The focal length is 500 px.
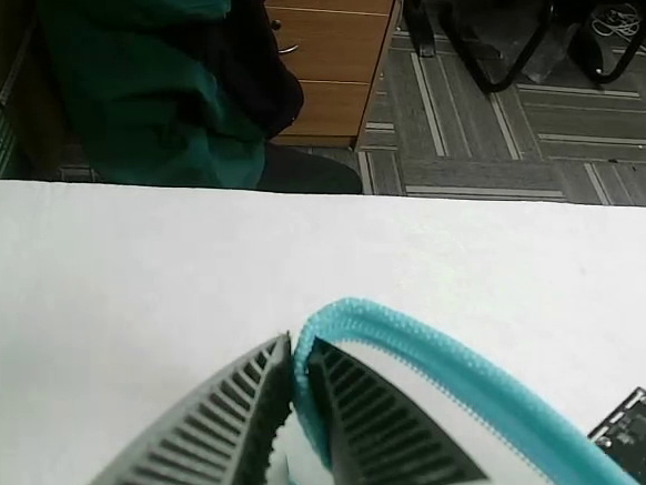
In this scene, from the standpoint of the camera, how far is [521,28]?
5.778ft

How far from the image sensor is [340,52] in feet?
3.93

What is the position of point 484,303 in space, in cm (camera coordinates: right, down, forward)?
(10.9, 4.1, 33.9)

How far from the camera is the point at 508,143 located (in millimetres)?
1566

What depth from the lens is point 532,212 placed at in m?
0.38

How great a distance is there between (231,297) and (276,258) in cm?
4.0

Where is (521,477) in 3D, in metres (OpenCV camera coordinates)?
(0.114, 0.136, 0.293)

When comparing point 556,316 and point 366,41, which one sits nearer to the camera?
point 556,316

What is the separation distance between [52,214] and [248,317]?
0.14 metres

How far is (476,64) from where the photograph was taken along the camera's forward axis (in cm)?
169.3

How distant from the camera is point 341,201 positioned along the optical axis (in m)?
0.36

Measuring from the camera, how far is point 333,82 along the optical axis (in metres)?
1.28

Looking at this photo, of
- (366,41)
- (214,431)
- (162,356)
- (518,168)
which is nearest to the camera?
(214,431)

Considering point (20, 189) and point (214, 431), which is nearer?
point (214, 431)

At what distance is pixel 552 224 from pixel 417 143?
117.9 cm

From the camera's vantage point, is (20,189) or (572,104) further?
(572,104)

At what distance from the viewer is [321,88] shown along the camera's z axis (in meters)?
1.29

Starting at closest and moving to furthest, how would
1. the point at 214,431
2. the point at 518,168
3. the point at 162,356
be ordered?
the point at 214,431
the point at 162,356
the point at 518,168

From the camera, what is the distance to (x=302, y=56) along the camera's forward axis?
3.939ft

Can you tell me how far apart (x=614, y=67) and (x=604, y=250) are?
179.0cm

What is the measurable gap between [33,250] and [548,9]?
1589 mm

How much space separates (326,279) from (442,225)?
0.10 meters

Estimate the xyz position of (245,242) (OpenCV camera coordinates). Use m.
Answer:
(-0.051, 0.000, 0.333)
